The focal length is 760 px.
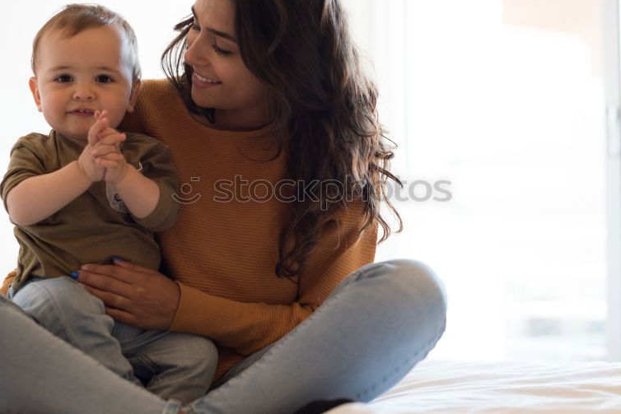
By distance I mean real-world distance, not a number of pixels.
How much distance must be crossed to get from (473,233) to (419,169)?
357 mm

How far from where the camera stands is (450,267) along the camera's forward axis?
3191 mm

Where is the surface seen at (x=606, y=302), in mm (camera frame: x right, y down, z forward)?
(1070, 345, 2749)

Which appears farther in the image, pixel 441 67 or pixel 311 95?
pixel 441 67

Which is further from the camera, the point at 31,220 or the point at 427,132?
the point at 427,132

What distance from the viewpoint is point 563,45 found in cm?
306

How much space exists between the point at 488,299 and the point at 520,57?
1.02 m

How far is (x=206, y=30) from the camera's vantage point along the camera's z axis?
1.41 meters

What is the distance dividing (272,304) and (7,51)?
1109 mm

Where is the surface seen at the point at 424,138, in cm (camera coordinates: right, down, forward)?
(49, -29, 326)

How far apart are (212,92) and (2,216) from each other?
89cm

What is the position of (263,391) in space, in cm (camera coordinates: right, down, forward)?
(-6, 25, 105)

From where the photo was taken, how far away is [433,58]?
10.7 ft

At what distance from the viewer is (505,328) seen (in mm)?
3298

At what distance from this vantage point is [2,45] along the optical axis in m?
2.01

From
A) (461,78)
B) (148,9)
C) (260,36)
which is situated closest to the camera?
(260,36)

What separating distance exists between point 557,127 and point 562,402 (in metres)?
2.02

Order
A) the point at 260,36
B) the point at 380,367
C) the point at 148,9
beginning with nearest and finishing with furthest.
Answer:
1. the point at 380,367
2. the point at 260,36
3. the point at 148,9

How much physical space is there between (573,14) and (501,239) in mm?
961

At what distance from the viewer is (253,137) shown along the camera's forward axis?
1.50 meters

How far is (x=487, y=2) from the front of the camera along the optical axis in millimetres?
3194

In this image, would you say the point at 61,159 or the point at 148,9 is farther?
the point at 148,9

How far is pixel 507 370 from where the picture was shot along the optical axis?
59.3 inches
